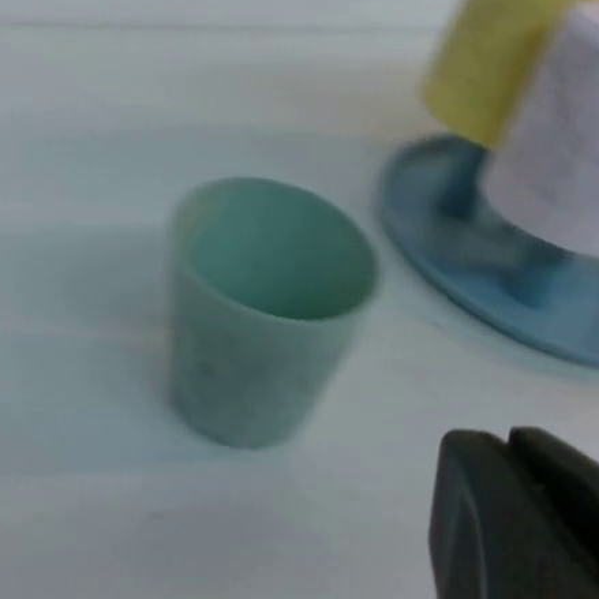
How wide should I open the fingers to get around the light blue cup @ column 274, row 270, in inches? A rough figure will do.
The light blue cup @ column 274, row 270: about 3 inches.
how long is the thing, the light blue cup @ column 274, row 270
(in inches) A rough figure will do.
Probably 4 inches.
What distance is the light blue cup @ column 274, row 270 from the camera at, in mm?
342 millimetres or so.
